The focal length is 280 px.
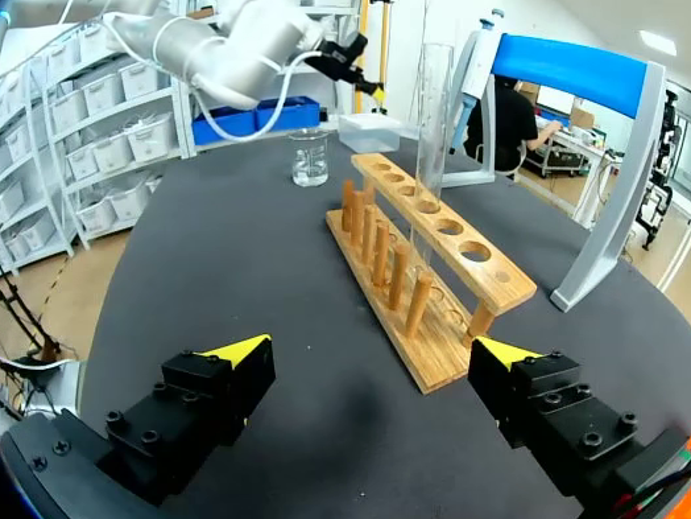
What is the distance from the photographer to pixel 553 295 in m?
0.229

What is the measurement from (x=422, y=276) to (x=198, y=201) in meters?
0.398

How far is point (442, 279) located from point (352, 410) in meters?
0.160

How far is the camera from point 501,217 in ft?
1.180

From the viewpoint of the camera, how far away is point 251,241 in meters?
0.325

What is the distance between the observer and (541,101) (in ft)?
5.030

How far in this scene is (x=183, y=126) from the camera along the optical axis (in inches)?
55.69

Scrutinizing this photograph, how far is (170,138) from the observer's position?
4.768 feet

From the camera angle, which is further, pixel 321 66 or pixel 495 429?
pixel 321 66

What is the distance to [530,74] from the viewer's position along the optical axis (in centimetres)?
22.0

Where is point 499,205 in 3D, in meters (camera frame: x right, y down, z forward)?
(0.243, -0.084, 0.388)

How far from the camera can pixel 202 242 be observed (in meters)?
0.324

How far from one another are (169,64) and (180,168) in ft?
1.019

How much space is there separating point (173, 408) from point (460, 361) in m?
0.183

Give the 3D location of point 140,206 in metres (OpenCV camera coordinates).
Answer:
(-1.540, -0.355, 1.631)

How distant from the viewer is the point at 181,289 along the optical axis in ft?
0.851

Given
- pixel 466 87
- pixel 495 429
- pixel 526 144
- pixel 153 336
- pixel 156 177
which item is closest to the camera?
pixel 495 429

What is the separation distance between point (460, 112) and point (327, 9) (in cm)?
164.5

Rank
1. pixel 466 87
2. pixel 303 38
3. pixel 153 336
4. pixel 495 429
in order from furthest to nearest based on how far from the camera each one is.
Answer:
1. pixel 303 38
2. pixel 466 87
3. pixel 153 336
4. pixel 495 429

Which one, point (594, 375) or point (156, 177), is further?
point (156, 177)

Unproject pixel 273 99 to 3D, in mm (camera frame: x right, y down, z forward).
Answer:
(-613, -1271, 1937)

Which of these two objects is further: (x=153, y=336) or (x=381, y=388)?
(x=153, y=336)

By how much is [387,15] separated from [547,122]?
1.389m
